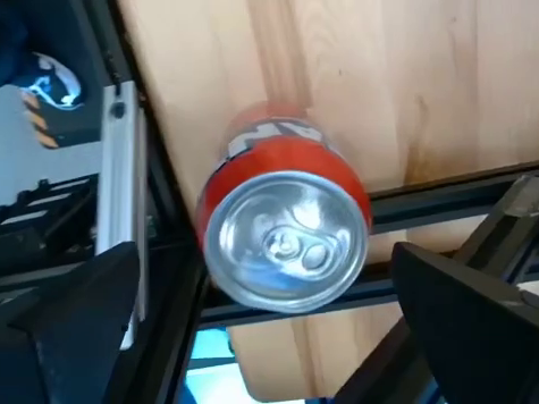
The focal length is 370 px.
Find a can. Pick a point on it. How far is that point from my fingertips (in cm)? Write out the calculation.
Where the fingertips would meet: at (271, 262), depth ≈ 10.9 cm
Can: at (284, 210), depth ≈ 12.0 cm
Forward = object depth - fingertip depth = 12.0 - 10.9 = 1.1 cm
Right of the fingertips ≈ 0.5 cm
Down from the fingertips ≈ -1.5 cm
Distance = √(forward² + right² + down²) = √(1.1² + 0.5² + (-1.5)²) = 1.9 cm
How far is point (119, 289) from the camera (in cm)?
9.1
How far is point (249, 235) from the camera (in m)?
0.123
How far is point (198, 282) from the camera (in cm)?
22.3
